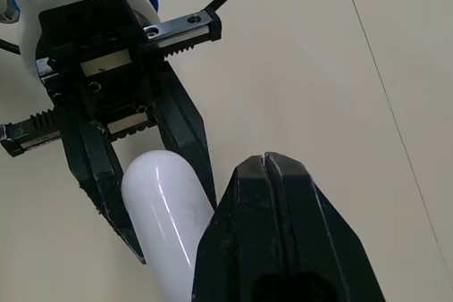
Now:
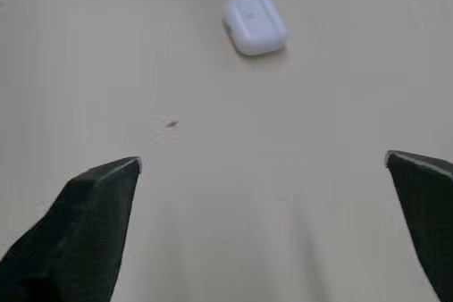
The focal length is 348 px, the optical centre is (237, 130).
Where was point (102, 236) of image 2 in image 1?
on the gripper
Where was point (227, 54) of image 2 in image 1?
hidden
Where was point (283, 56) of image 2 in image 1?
hidden
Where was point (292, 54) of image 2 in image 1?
hidden
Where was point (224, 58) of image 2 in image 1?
hidden
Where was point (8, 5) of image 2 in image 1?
[9, 180]
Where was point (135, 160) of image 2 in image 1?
on the gripper
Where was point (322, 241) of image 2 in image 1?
out of view
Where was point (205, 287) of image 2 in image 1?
out of view
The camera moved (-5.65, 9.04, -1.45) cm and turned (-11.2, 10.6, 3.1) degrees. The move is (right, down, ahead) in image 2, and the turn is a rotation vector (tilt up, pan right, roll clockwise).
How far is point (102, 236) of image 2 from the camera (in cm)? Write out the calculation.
Match in image 1: it moves with the camera, so can't triangulate
Depth by eye ≈ 7.3 cm
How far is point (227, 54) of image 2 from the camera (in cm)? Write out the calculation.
Match in image 1: hidden, so can't triangulate
Depth by eye ≈ 27.3 cm
